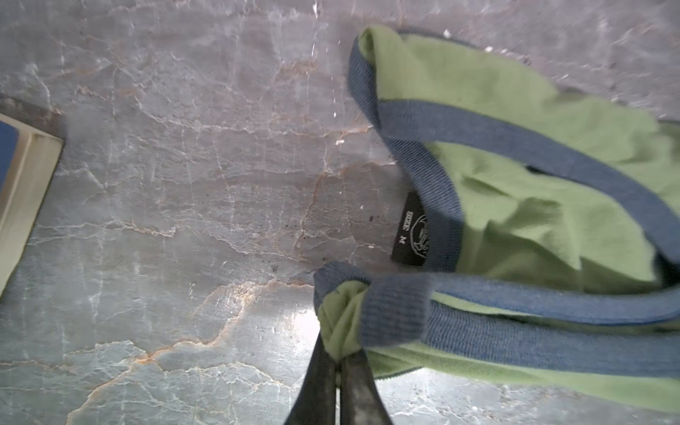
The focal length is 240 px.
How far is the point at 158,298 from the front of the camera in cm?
13.2

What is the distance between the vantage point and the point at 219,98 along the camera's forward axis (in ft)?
0.433

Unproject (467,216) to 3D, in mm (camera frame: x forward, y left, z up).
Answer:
(136, -73, -6)

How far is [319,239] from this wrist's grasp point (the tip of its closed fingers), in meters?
0.056

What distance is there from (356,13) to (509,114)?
105 mm

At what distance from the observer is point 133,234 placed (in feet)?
0.425

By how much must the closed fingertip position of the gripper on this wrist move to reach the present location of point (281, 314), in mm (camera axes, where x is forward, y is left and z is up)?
(44, 33, -9)

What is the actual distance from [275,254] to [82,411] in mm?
130

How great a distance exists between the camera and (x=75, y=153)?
126 millimetres

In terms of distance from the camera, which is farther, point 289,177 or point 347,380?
point 289,177

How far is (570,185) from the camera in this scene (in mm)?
142

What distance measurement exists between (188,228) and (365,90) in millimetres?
123

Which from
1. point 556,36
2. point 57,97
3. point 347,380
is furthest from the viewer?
point 556,36

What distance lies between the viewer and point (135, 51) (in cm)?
12.7

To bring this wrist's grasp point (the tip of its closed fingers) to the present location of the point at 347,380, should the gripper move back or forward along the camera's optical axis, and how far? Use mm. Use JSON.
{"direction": "back", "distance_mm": 30}

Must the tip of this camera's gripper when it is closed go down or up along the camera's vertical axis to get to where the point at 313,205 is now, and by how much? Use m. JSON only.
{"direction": "up", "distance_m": 0.050}

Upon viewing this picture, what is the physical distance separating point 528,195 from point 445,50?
9.4 cm

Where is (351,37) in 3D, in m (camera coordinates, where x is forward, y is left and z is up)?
(0.138, -0.007, 0.091)

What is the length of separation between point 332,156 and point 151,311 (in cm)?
12.9

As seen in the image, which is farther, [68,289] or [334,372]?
[68,289]

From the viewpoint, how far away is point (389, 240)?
14.3 centimetres

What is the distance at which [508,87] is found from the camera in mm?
137

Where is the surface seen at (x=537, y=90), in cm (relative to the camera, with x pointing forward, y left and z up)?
(14.1, -11.7, 6.3)

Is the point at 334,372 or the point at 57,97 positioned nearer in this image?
the point at 334,372

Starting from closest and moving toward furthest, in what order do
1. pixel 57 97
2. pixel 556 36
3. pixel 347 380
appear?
pixel 347 380 → pixel 57 97 → pixel 556 36

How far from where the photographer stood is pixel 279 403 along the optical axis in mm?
139

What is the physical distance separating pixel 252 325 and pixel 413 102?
14.7 centimetres
